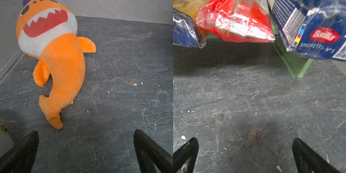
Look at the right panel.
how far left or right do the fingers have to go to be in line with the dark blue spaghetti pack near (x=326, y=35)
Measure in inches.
Right 2.8 inches
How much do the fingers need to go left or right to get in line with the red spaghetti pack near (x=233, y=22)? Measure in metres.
Left 0.011 metres
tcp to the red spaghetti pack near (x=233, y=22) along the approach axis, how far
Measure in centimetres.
5.6 centimetres
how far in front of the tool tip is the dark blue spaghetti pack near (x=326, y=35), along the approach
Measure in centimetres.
2.9 centimetres
